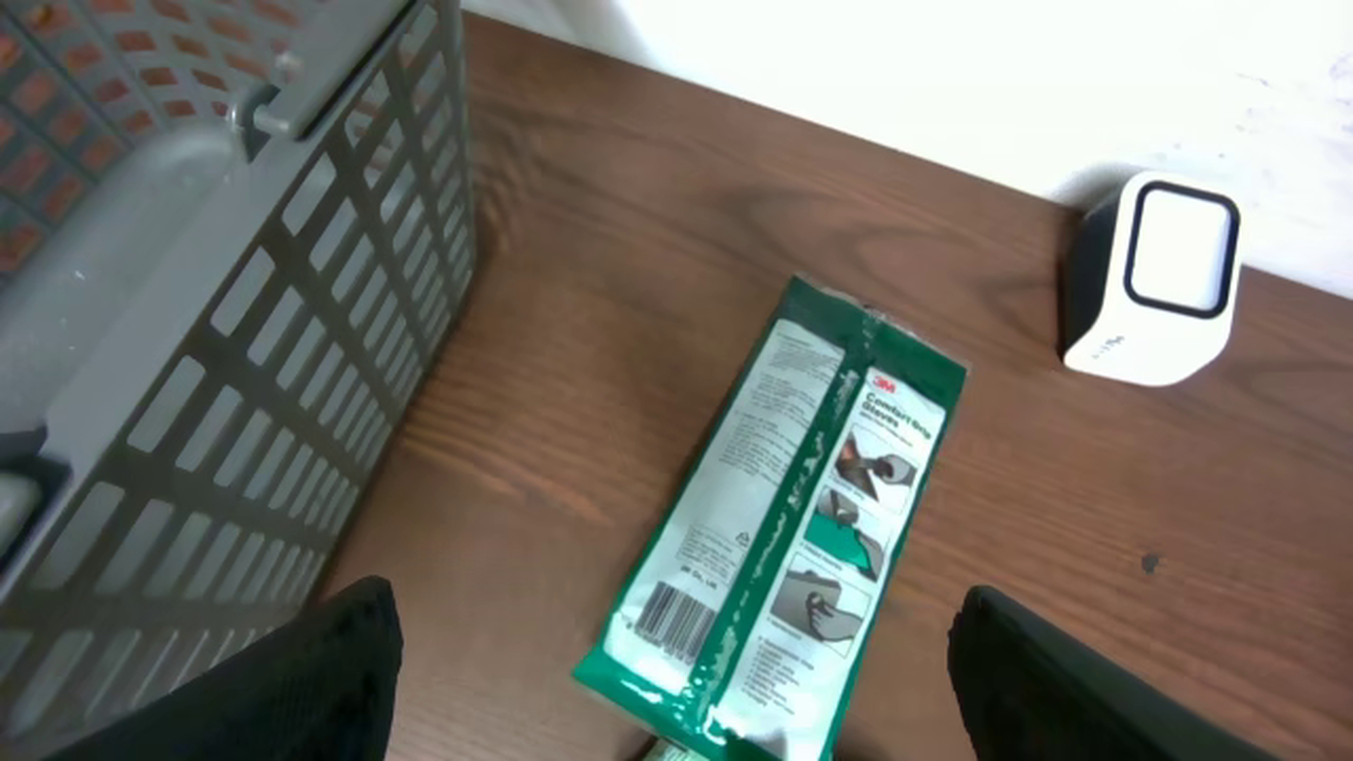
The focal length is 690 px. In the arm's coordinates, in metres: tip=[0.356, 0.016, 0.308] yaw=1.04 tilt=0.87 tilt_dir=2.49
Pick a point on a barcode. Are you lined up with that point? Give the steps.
Barcode: at (673, 624)
Spot straight below the gripper: (601, 658)
Offset right in the picture ≈ 0.037 m
Offset up in the picture ≈ 0.017 m
Picture right, in the arm's axes = (cos(yaw), sin(yaw)) = (cos(1.04), sin(1.04)) = (0.506, 0.862)
Picture up, in the arm's axes = (-sin(yaw), cos(yaw)) = (-0.862, 0.506)
Move = offset right × picture right + offset up × picture up = 0.037 × (0.506, 0.862) + 0.017 × (-0.862, 0.506) = (0.004, 0.040) m
New position = tip + move = (0.356, 0.016) + (0.004, 0.040) = (0.360, 0.056) m
Distance to move = √(0.004² + 0.040²) = 0.040 m
Lined up (within 0.02 m)? 0.040 ≥ 0.02, so no
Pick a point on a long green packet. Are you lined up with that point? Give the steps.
Long green packet: at (726, 654)
Spot straight below the gripper: (601, 658)
Offset right in the picture ≈ 0.066 m
Offset up in the picture ≈ 0.003 m
Picture right, in the arm's axes = (cos(yaw), sin(yaw)) = (cos(1.04), sin(1.04)) = (0.506, 0.862)
Picture up, in the arm's axes = (-sin(yaw), cos(yaw)) = (-0.862, 0.506)
Move = offset right × picture right + offset up × picture up = 0.066 × (0.506, 0.862) + 0.003 × (-0.862, 0.506) = (0.031, 0.058) m
New position = tip + move = (0.356, 0.016) + (0.031, 0.058) = (0.387, 0.074) m
Distance to move = √(0.031² + 0.058²) = 0.066 m
Lined up (within 0.02 m)? 0.066 ≥ 0.02, so no
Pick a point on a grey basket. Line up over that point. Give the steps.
Grey basket: at (223, 409)
Spot straight below the gripper: (601, 658)
Offset right in the picture ≈ -0.121 m
Offset up in the picture ≈ 0.064 m
Picture right, in the arm's axes = (cos(yaw), sin(yaw)) = (cos(1.04), sin(1.04)) = (0.506, 0.862)
Picture up, in the arm's axes = (-sin(yaw), cos(yaw)) = (-0.862, 0.506)
Move = offset right × picture right + offset up × picture up = -0.121 × (0.506, 0.862) + 0.064 × (-0.862, 0.506) = (-0.116, -0.072) m
New position = tip + move = (0.356, 0.016) + (-0.116, -0.072) = (0.240, -0.056) m
Distance to move = √((-0.116)² + (-0.072)²) = 0.137 m
Lined up before the move (within 0.02 m)? 0.137 ≥ 0.02, so no
